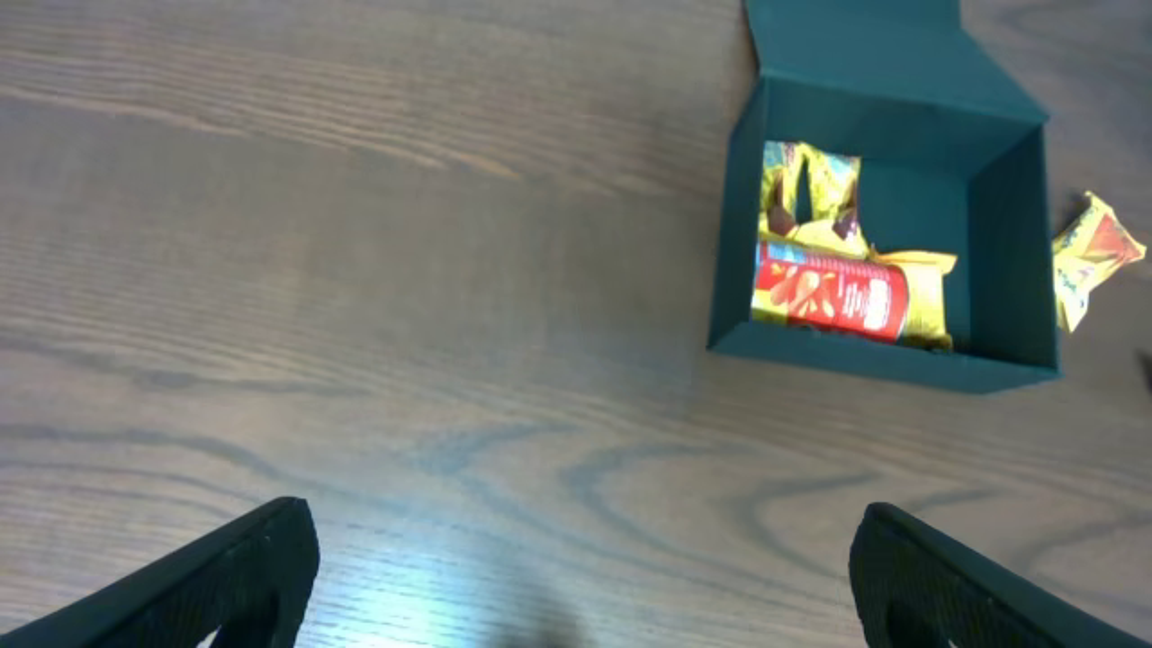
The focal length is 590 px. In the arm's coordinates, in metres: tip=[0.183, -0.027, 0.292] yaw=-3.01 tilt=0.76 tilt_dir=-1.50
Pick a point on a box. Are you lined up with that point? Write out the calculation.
Box: at (882, 89)
Spot straight below the gripper: (547, 511)
Gap right in the image ≈ 0.219 m
Gap up in the image ≈ 0.278 m
Image right, in the arm's axes = (cos(yaw), sin(yaw)) = (cos(-3.01), sin(-3.01)) = (-0.991, -0.131)
Image up, in the arm's axes = (-sin(yaw), cos(yaw)) = (0.131, -0.991)
Move = gap right · image right + gap up · image up = 0.219 · (-0.991, -0.131) + 0.278 · (0.131, -0.991) = (-0.181, -0.304) m
Target = tip + move = (0.183, -0.027) + (-0.181, -0.304) = (0.002, -0.331) m
Distance to move = √((-0.181)² + (-0.304)²) = 0.354 m
Lined up (within 0.02 m)? 0.354 ≥ 0.02, so no
